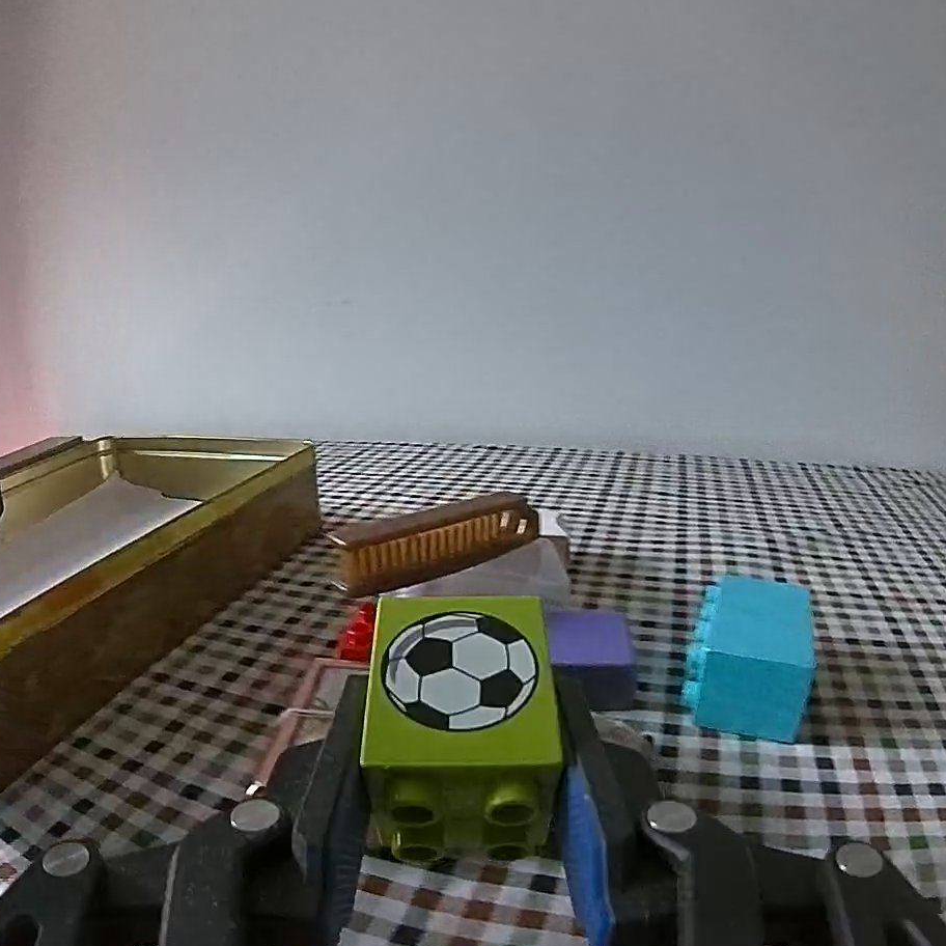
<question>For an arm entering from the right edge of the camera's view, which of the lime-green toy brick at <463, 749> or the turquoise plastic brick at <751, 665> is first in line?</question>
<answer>the turquoise plastic brick</answer>
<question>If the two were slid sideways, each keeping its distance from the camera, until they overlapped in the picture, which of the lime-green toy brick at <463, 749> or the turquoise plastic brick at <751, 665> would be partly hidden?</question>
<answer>the turquoise plastic brick</answer>
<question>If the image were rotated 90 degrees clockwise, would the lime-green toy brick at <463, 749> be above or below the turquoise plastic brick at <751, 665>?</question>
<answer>above</answer>
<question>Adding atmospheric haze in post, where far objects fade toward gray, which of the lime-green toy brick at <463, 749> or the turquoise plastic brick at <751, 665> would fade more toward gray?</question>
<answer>the turquoise plastic brick</answer>
